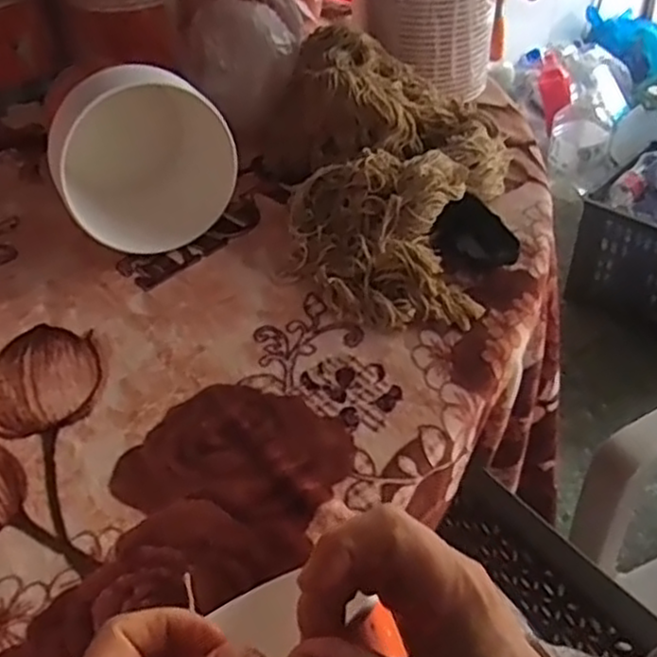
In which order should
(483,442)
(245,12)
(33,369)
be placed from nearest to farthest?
1. (33,369)
2. (483,442)
3. (245,12)

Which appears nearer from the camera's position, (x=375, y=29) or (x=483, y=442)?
(x=483, y=442)

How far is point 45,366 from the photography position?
61.2 centimetres

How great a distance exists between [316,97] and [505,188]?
22.3 cm

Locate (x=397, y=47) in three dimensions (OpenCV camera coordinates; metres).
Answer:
(0.082, -0.334, 0.856)

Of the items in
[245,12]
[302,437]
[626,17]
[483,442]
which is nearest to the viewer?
[302,437]

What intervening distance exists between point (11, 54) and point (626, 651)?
974 millimetres

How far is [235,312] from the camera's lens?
65.0cm

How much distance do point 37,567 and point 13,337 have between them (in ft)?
0.794

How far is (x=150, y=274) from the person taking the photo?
694mm

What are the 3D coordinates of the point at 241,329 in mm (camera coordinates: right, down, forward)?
(-76, 1, 633)

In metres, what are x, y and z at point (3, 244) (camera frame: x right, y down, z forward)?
(-0.336, -0.087, 0.749)

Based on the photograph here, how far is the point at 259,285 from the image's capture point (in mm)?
670

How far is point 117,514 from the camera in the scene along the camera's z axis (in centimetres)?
49.9

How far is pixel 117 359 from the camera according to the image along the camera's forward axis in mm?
611

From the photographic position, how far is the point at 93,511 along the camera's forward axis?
502 millimetres

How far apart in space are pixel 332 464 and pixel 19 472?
0.754ft

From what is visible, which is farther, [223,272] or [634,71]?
[634,71]

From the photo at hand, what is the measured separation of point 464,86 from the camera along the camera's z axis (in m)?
0.895

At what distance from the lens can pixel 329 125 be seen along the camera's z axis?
76.3 centimetres

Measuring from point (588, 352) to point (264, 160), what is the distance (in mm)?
1091

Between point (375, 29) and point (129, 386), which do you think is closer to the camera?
point (129, 386)

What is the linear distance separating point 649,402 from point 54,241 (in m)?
1.273
